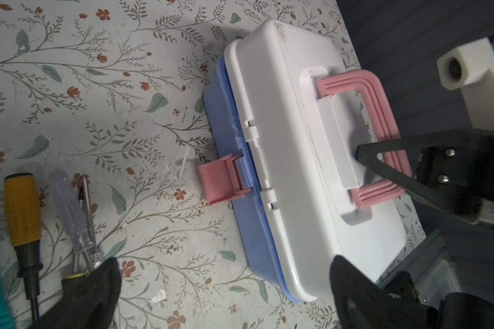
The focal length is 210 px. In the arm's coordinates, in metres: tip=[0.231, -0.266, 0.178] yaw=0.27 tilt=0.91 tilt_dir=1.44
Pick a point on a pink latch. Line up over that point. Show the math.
Pink latch: pixel (219, 174)
Spot straight below the gripper: (152, 247)
Offset right in the image ≈ 0.057 m
Offset up in the image ≈ 0.072 m
Image right, in the arm's axes = (cos(yaw), sin(yaw)) = (cos(0.27), sin(0.27)) = (0.964, 0.267)
Image up, in the arm's axes = (-sin(yaw), cos(yaw)) = (-0.267, 0.964)
Move = offset right × image right + offset up × image up = 0.057 × (0.964, 0.267) + 0.072 × (-0.267, 0.964) = (0.036, 0.085) m
Target = tip + move = (0.231, -0.266) + (0.036, 0.085) = (0.267, -0.181) m
Length of the move = √(0.036² + 0.085²) = 0.092 m
Lined up before moving (within 0.02 m)? 0.092 ≥ 0.02, so no
